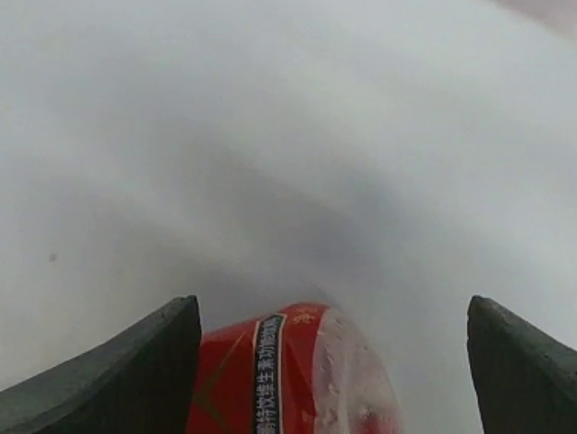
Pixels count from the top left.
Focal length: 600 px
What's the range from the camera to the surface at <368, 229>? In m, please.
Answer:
0.189 meters or so.
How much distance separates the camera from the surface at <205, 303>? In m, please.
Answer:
Looks like 0.205 meters.
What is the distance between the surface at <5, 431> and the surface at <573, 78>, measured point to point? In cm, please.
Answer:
Estimated: 16.8 centimeters.
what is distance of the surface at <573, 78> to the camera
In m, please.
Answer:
I'd say 0.172 meters.
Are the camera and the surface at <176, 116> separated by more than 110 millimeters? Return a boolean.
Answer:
True
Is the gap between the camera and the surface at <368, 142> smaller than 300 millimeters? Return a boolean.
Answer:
True
